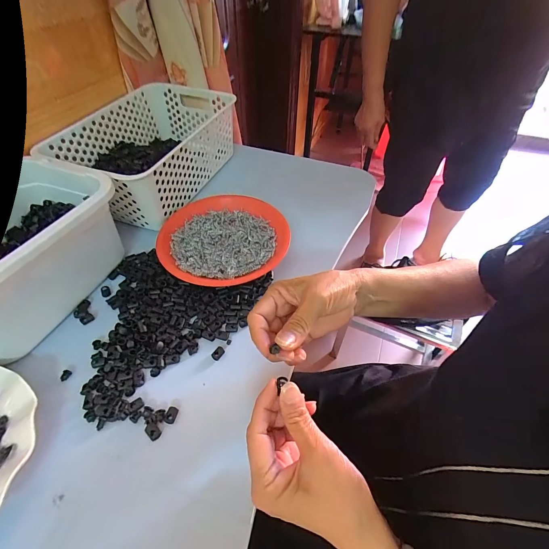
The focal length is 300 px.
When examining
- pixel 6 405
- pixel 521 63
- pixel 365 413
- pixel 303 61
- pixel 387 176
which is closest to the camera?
pixel 6 405

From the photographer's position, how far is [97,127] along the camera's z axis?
51.8cm

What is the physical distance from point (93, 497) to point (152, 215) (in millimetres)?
351

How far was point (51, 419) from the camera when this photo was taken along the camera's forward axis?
0.29m

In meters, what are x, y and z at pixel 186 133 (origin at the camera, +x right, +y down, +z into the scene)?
(-0.192, -0.307, 0.646)

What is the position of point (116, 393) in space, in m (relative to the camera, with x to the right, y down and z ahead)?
(-0.166, 0.126, 0.314)

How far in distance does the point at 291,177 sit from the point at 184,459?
1.763ft

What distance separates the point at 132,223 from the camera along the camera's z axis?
0.48 metres

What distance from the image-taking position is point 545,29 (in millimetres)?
559

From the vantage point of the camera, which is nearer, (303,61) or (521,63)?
(521,63)

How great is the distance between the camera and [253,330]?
26.9 centimetres

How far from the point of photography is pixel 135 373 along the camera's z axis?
12.95 inches

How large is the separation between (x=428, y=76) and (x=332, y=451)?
0.89m

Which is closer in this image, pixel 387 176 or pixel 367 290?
pixel 367 290

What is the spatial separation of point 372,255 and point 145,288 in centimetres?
111.0

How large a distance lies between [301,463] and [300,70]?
1.53 metres

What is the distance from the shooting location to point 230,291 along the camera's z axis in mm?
402

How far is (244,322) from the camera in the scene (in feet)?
1.24

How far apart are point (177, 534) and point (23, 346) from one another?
0.847 ft

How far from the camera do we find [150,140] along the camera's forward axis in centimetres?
62.7

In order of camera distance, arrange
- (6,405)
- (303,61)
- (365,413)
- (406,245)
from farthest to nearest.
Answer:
(406,245) → (303,61) → (365,413) → (6,405)

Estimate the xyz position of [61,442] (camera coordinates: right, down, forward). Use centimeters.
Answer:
(-20.1, 15.8, 28.0)

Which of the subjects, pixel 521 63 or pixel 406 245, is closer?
pixel 521 63
